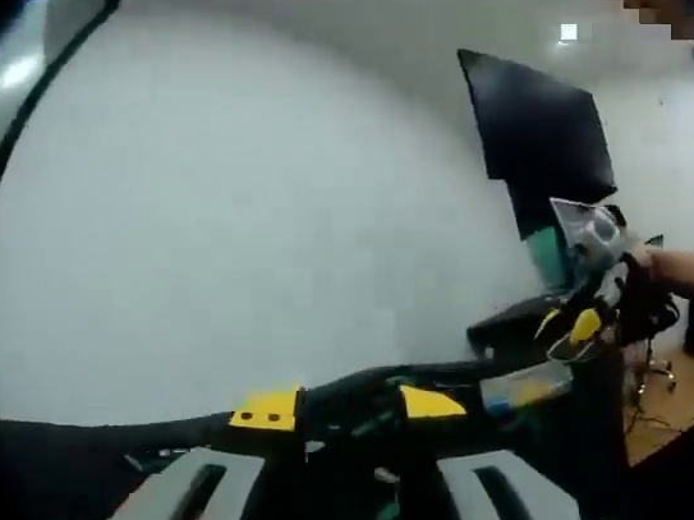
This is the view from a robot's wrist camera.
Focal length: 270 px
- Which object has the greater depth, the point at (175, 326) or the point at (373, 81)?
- the point at (373, 81)
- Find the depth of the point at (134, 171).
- approx. 522 millimeters
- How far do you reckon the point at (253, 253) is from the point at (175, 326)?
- approx. 286 millimeters
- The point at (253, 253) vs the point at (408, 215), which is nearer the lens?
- the point at (253, 253)
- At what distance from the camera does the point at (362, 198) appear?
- approx. 1042 millimeters
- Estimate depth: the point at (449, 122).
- approx. 2004 millimeters
